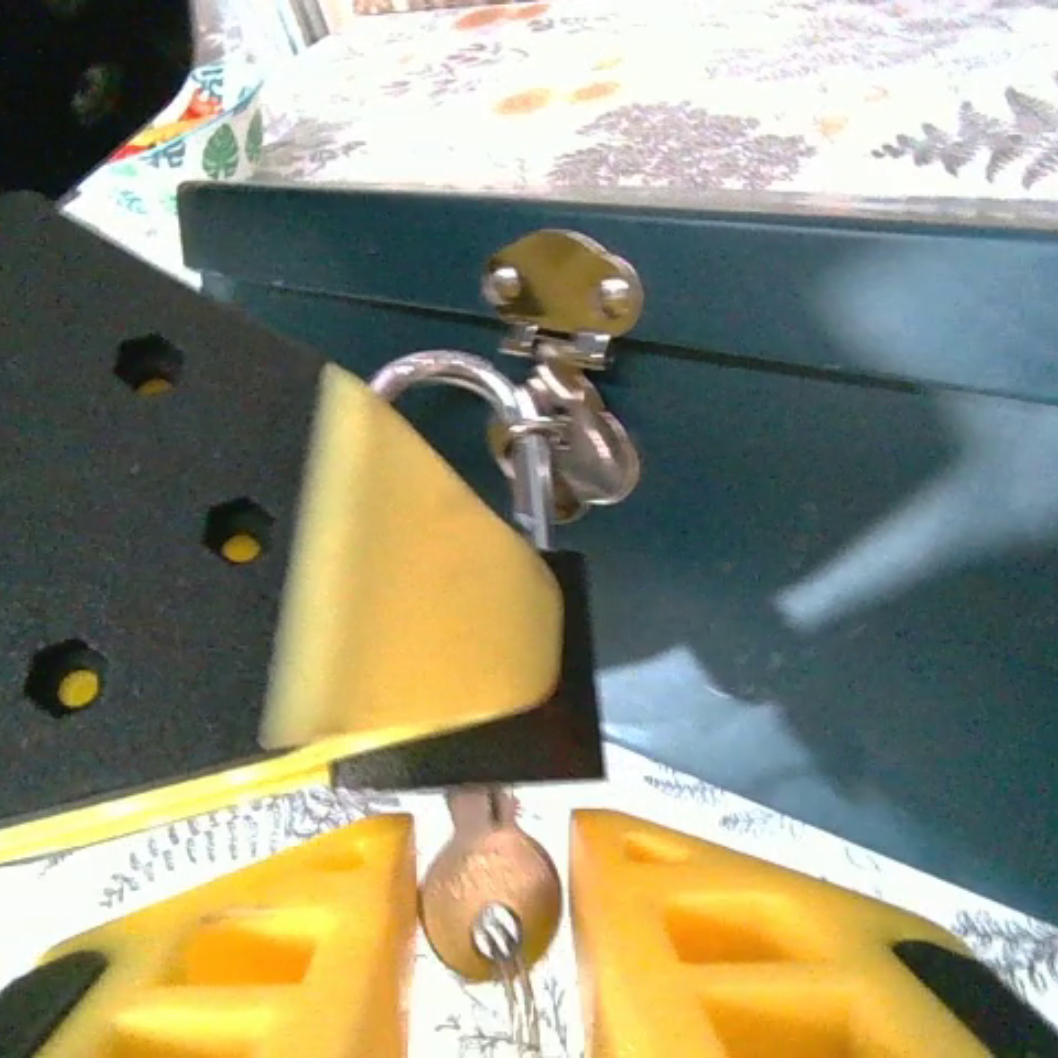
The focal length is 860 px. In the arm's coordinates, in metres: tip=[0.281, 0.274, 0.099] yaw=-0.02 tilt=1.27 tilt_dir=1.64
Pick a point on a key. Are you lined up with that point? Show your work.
Key: at (490, 893)
Spot straight below the gripper: (495, 856)
Offset right in the picture ≈ -0.002 m
Offset up in the picture ≈ -0.002 m
Picture right, in the arm's axes = (cos(yaw), sin(yaw)) = (cos(-0.02), sin(-0.02)) = (1.000, -0.020)
Picture up, in the arm's axes = (-sin(yaw), cos(yaw)) = (0.020, 1.000)
Move = offset right × picture right + offset up × picture up = -0.002 × (1.000, -0.020) + (-0.002) × (0.020, 1.000) = (-0.002, -0.002) m
Goal = tip + move = (0.281, 0.274) + (-0.002, -0.002) = (0.279, 0.272) m
Distance to move = √((-0.002)² + (-0.002)²) = 0.003 m
Lined up (within 0.02 m)? 0.003 < 0.02, so yes
